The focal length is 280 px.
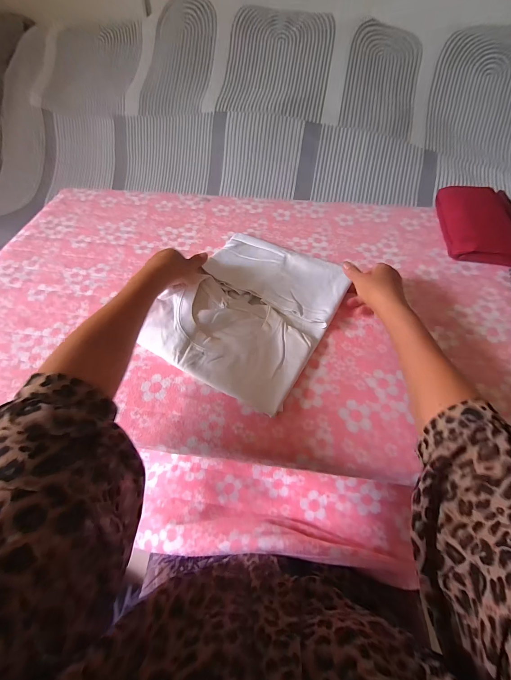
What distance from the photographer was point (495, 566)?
8.38 inches

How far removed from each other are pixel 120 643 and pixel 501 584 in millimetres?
267

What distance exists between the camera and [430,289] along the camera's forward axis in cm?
53.0

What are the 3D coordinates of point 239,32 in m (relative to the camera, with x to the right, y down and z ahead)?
(-0.060, -1.202, 1.090)

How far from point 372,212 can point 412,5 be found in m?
1.466

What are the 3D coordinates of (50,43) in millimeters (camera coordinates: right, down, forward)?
(-876, -1266, 1193)

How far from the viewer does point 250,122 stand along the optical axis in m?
1.053

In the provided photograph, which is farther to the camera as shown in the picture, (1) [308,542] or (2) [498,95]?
(2) [498,95]

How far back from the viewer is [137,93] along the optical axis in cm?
115.3

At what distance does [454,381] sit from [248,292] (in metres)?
0.331

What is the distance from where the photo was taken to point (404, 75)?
3.482 ft

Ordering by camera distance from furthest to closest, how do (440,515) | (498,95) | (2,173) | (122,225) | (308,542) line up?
1. (2,173)
2. (498,95)
3. (122,225)
4. (308,542)
5. (440,515)

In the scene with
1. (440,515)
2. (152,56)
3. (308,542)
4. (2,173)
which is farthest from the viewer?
(2,173)

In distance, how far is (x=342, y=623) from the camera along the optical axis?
238 mm

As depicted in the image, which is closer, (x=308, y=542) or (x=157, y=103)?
(x=308, y=542)

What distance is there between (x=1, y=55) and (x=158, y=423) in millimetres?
2213

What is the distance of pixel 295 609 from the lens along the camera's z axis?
0.272m

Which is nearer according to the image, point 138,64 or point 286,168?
point 286,168

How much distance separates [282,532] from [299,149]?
3.865ft

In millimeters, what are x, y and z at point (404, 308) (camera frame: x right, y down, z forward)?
(199, -42, 373)

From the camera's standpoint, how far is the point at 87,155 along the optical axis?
1.262m

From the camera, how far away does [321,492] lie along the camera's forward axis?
0.471 metres

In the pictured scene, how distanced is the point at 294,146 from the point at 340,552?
120.6 centimetres
